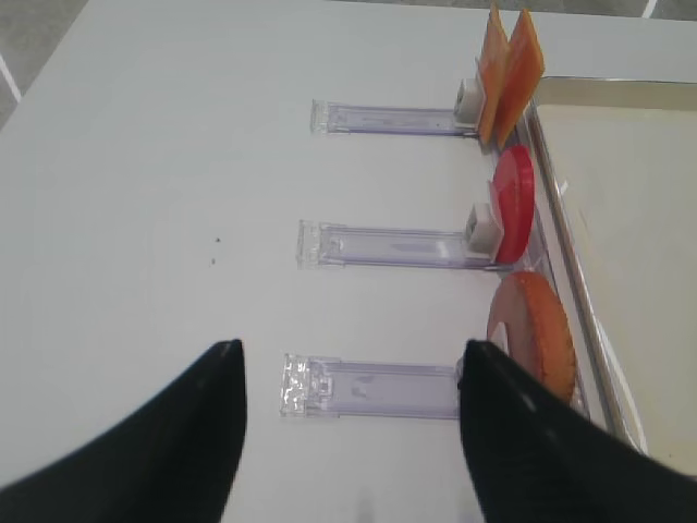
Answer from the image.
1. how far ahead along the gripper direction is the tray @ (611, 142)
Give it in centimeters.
That'd be 37.8 cm.
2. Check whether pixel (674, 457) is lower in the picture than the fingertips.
Yes.
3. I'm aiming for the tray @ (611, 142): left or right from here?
Right, judging by the image.
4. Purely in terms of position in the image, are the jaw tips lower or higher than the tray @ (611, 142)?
The jaw tips are lower in the image.
